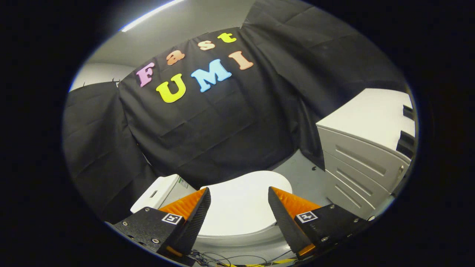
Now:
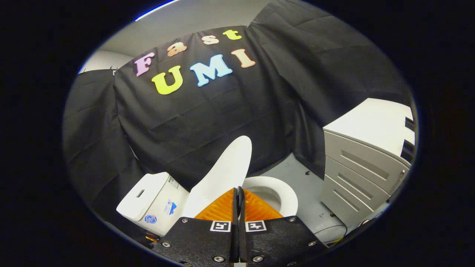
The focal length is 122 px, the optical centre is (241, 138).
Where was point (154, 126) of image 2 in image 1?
[163, 133]
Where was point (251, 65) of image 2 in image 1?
[249, 66]
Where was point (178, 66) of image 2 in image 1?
[179, 74]
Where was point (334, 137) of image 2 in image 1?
[328, 133]
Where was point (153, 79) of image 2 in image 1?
[157, 89]
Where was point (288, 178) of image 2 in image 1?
[295, 174]
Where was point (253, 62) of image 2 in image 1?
[251, 63]
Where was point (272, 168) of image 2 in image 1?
[280, 165]
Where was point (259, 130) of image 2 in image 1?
[264, 129]
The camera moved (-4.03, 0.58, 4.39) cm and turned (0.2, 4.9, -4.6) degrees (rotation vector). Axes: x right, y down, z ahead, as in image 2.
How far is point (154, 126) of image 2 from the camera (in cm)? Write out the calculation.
Same point in image 1: (163, 133)
Lens distortion: too large to triangulate
Estimated depth ≈ 94.1 cm
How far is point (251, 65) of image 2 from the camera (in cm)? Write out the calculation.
Same point in image 1: (249, 66)
Lens distortion: too large to triangulate
Estimated depth ≈ 99.9 cm
